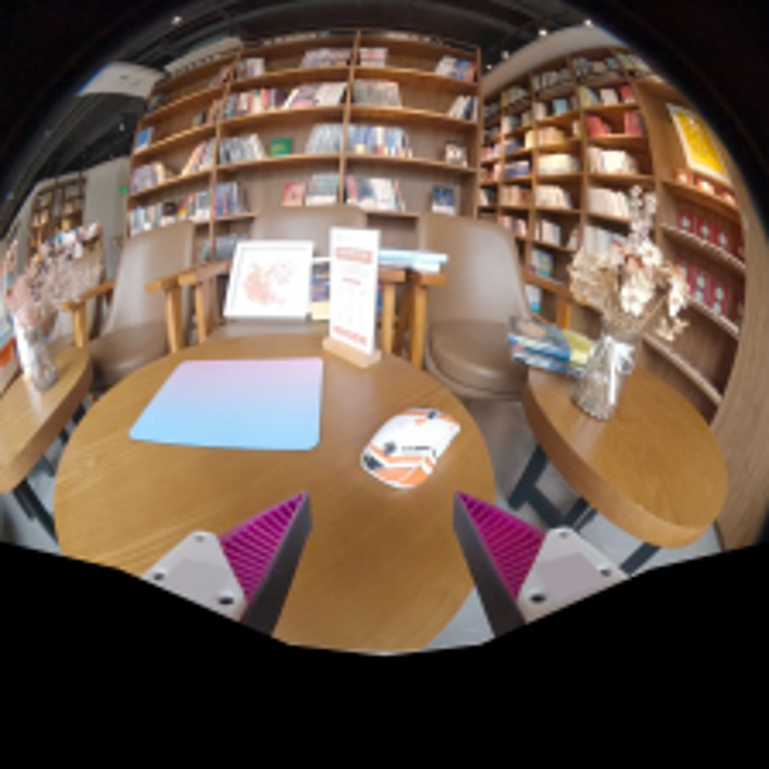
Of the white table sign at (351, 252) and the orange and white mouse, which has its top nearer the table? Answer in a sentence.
The one that's less tall is the orange and white mouse.
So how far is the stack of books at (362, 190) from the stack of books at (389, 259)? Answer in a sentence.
The stack of books at (362, 190) and the stack of books at (389, 259) sit about 120.5cm from each other.
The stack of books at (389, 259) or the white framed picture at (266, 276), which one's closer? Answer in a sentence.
Depth-wise, of the white framed picture at (266, 276) and the stack of books at (389, 259), the nearer is the stack of books.
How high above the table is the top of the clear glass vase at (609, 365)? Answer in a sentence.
Measured up from the table, the highest point of the clear glass vase at (609, 365) is at 14.4cm.
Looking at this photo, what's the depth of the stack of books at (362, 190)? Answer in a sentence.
The stack of books at (362, 190) is at a depth of 157.2cm.
